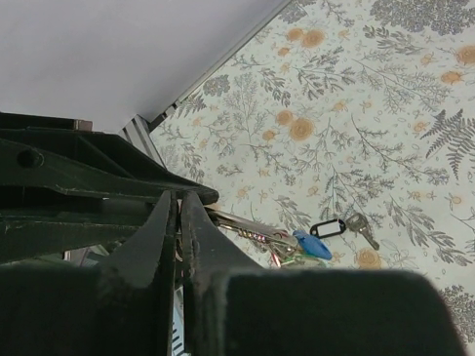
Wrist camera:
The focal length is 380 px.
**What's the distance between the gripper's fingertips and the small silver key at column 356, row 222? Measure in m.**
0.425

